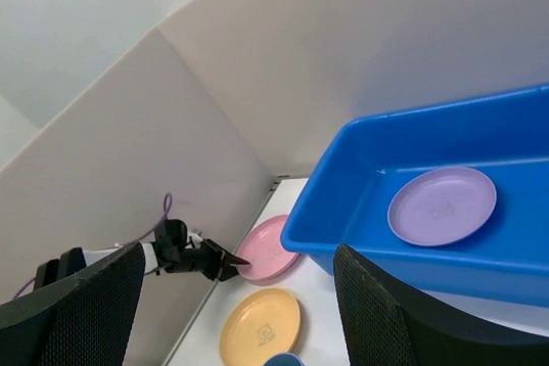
Q: width of the lilac plate at (445, 203) more than 500 mm?
A) No B) Yes
A: A)
Q: which way should the lilac plate at (445, 203) move sideways to be horizontally centered in the image? choose one please.
A) left B) right
A: A)
